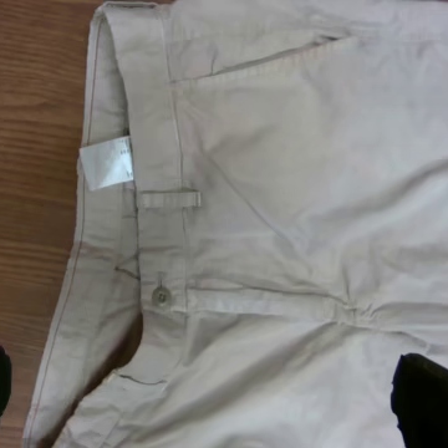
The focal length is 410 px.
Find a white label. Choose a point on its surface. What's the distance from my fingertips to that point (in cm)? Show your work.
Where the fingertips would meet: pixel (200, 368), depth ≈ 9.5 cm
White label: pixel (107, 162), depth ≈ 34.8 cm
Forward = object depth - fingertip depth = 34.8 - 9.5 = 25.3 cm
Right of the fingertips ≈ -8.2 cm
Down from the fingertips ≈ -8.8 cm
Total distance = √(forward² + right² + down²) = √(25.3² + (-8.2)² + (-8.8)²) = 28.0 cm
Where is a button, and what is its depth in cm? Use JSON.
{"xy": [162, 298], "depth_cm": 36.8}
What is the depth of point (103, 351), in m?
0.37
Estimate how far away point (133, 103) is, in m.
0.34
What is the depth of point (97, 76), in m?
0.34
